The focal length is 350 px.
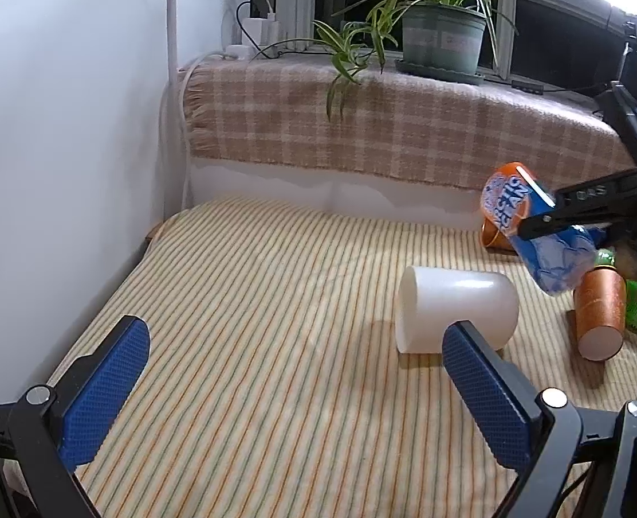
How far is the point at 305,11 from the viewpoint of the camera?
912 millimetres

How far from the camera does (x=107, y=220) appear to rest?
0.360m

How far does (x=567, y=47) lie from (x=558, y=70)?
9.6 centimetres

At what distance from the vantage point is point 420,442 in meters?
0.220

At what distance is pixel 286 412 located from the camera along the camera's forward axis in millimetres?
239

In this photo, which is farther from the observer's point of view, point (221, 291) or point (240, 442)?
point (221, 291)

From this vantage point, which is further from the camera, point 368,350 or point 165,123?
point 165,123

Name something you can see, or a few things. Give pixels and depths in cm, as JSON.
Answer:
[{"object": "white cup", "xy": [455, 312], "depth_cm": 25.1}, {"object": "striped cloth", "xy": [263, 318], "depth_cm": 31.5}]

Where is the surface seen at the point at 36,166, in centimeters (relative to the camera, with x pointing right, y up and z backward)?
(-25.5, 7.7, -23.6)

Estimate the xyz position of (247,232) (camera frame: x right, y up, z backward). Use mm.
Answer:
(-88, 33, -433)

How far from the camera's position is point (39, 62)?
0.200 metres

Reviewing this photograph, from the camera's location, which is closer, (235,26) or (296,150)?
(296,150)

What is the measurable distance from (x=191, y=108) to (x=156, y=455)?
0.430 m

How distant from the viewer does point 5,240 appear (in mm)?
213

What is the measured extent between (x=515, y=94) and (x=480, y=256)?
0.255 m

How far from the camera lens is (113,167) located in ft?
1.152

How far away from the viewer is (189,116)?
44.6cm

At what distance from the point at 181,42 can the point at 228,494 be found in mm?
526
